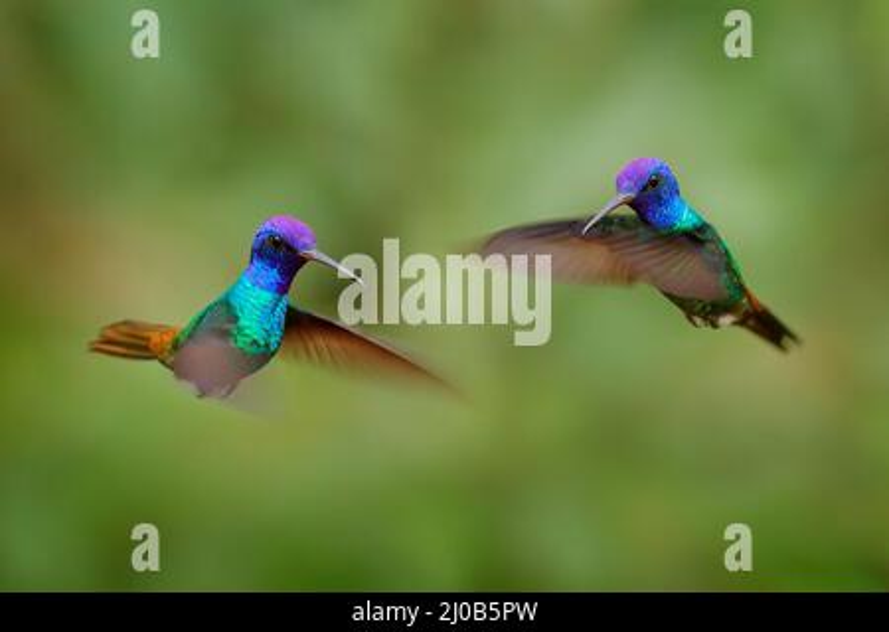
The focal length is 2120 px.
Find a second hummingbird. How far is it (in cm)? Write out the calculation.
Pixel: (652, 253)
Opposite edges: (506, 230), (799, 340)
Apparent size = √((799 − 506)² + (340 − 230)²) = 313 px
Actual size ≈ 9.1 cm
Distance = focal length × actual size ÷ apparent size = 2120 × 9.1 ÷ 313 = 61.6 cm
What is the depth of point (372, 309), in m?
0.819
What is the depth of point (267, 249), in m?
0.593
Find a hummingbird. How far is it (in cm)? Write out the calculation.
Pixel: (255, 322)
Opposite edges: (89, 346), (437, 378)
Apparent size = √((437 − 89)² + (378 − 346)²) = 349 px
Actual size ≈ 9.9 cm
Distance = focal length × actual size ÷ apparent size = 2120 × 9.9 ÷ 349 = 60.1 cm
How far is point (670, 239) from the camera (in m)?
0.613
